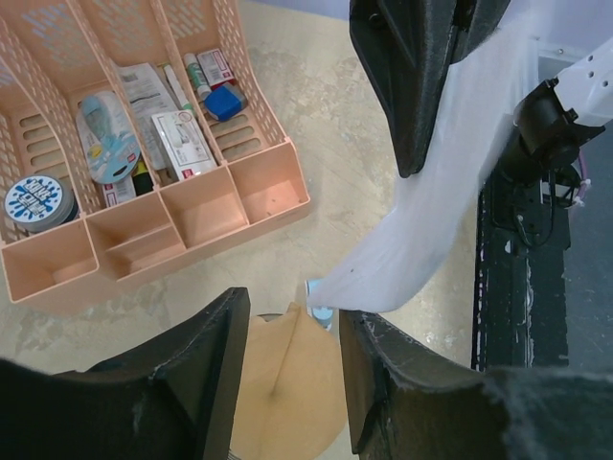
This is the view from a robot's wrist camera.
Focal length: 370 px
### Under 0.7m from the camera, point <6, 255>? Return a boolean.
True

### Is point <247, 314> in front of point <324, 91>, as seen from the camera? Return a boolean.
True

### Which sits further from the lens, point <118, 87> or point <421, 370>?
point <118, 87>

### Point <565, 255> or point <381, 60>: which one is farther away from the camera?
point <565, 255>

